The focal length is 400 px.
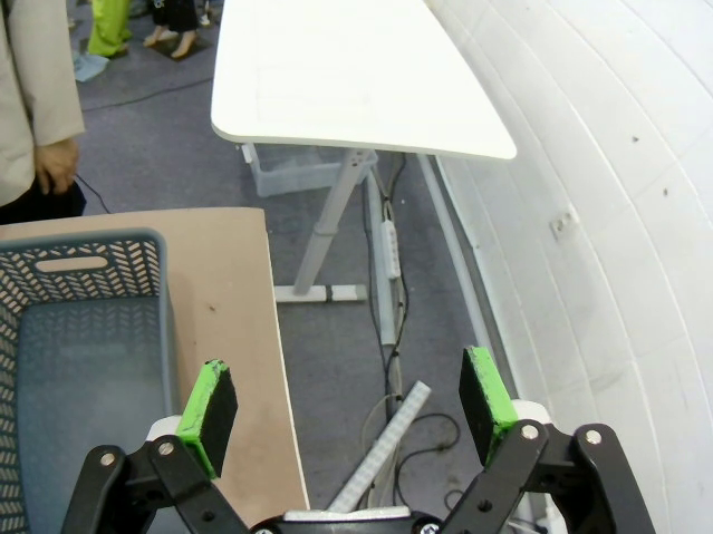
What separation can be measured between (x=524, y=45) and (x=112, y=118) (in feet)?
5.987

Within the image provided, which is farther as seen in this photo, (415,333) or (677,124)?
(415,333)

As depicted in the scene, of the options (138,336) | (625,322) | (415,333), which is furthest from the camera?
(415,333)

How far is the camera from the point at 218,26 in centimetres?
216.5

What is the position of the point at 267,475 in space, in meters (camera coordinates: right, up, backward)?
(-0.092, -0.213, -0.373)

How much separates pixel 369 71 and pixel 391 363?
100.4cm

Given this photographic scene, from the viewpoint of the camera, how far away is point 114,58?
1.799 metres

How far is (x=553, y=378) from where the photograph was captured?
4.186 feet

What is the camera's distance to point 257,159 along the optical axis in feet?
5.048

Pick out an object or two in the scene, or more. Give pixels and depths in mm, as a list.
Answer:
- wrists (55, 148): 574 mm
- white table (346, 77): 739 mm

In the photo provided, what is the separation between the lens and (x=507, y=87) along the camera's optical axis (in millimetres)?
1433

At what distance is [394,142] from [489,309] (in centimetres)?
112.4

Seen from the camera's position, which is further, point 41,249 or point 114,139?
point 114,139

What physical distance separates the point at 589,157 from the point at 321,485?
52.85 inches

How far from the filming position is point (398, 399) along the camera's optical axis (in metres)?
1.376

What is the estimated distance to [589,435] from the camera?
0.265 ft

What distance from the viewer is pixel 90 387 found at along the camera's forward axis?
35.7cm

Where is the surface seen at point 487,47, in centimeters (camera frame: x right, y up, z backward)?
(55.5, 94.2, -150.6)
